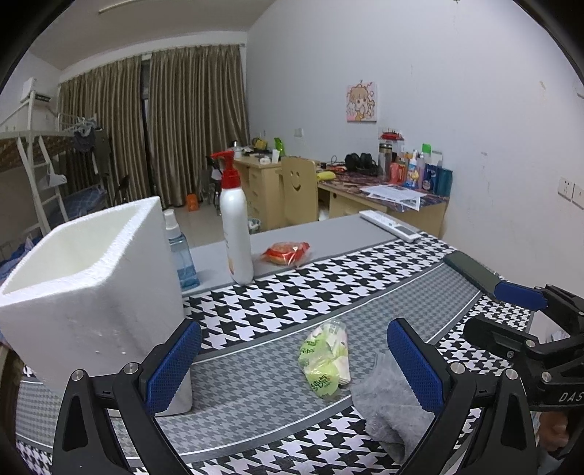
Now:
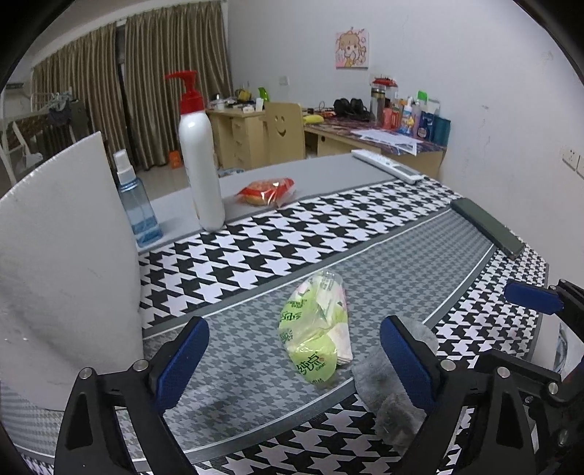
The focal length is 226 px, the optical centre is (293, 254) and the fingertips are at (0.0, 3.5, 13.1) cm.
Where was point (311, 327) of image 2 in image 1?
[322, 357]
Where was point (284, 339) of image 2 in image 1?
[303, 366]
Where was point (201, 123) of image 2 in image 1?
[239, 198]
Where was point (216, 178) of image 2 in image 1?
[249, 242]
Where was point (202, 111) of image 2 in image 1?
[238, 186]
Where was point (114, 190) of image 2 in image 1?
[168, 244]
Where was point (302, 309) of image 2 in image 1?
[315, 346]
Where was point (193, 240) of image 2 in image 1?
[227, 291]
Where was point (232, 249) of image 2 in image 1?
[260, 301]
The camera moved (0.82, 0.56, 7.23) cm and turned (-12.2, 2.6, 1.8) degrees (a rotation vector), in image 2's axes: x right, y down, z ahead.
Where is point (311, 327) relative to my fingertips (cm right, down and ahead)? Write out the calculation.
Same point in image 1: (322, 357)
Lens distortion: too large to triangulate
Depth ≈ 14.0 cm
Right of the camera ≈ 1.2 cm
Down from the camera ≈ 4.7 cm
Offset = (right, down, depth) − fingertips = (1.2, 4.7, 14.0) − (0.0, 3.5, 13.1) = (1.2, 1.2, 0.9) cm
Between the fingers? maybe
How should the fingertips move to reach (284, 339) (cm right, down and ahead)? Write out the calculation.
Same point in image 1: (303, 366)
Lens distortion: too large to triangulate
Depth ≈ 14.1 cm
Right of the camera ≈ -0.6 cm
Down from the camera ≈ 5.6 cm
Offset = (right, down, depth) − fingertips = (-0.6, 5.6, 14.1) − (0.0, 3.5, 13.1) = (-0.6, 2.1, 1.0) cm
Between the fingers? no
